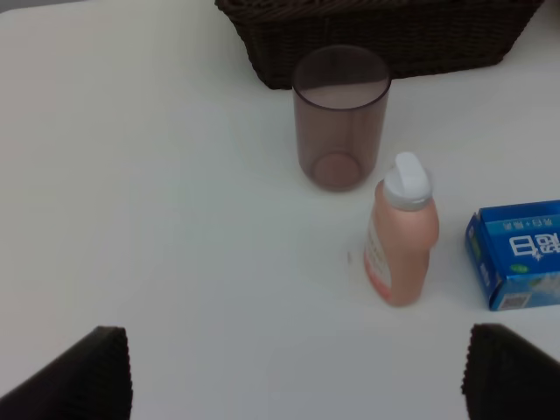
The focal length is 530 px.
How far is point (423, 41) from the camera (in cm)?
48.6
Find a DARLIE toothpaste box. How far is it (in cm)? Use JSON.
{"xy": [521, 254], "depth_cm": 35.2}
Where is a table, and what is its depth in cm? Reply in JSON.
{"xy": [132, 220], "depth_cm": 43.8}
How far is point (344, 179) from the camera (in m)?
0.430
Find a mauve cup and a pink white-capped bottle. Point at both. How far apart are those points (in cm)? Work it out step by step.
Mauve cup: at (340, 115), depth ≈ 36.3 cm
Pink white-capped bottle: at (402, 237), depth ≈ 31.9 cm
Difference across the image ≈ 8.7 cm
Depth difference = 36.3 − 31.9 = 4.4 cm
Straight-line distance = √(difference across the image² + depth difference²) = √(8.7² + 4.4²) = 9.7 cm
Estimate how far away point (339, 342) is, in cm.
37.3
